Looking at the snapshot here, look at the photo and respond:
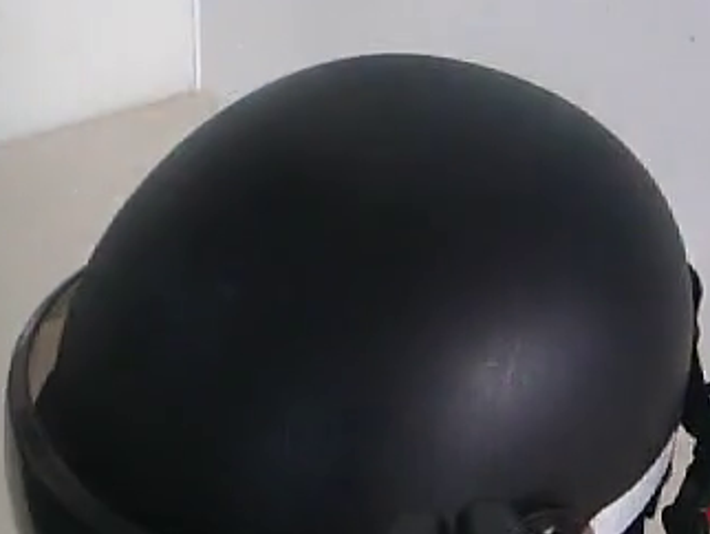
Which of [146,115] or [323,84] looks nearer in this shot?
[323,84]

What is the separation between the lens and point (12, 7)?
1.062 metres

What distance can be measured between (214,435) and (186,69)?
956 millimetres

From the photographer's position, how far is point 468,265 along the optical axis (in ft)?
1.066

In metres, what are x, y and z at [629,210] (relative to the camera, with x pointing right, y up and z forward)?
(0.092, 0.019, 0.359)

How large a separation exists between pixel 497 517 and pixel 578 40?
0.745 metres

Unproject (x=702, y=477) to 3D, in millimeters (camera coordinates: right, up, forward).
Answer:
(135, -82, 411)

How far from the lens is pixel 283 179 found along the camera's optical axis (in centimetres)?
34.0

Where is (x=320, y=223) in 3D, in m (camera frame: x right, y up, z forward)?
(-0.010, 0.013, 0.330)

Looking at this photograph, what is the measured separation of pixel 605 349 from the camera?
0.336 metres

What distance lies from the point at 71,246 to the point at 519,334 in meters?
0.736

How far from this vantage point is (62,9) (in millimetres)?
1099

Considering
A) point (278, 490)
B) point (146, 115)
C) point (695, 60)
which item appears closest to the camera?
point (278, 490)

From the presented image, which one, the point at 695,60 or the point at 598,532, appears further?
the point at 695,60

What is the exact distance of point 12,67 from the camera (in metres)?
1.096

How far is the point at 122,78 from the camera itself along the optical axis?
118.5 cm

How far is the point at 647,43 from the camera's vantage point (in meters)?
0.766

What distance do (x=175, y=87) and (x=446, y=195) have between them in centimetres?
94.5

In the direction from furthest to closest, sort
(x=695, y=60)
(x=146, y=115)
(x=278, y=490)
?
1. (x=146, y=115)
2. (x=695, y=60)
3. (x=278, y=490)

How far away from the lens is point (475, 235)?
32.9cm

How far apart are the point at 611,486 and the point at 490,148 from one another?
11.6 centimetres

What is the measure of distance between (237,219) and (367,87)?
6.6 centimetres

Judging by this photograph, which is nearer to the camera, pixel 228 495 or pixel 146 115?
pixel 228 495
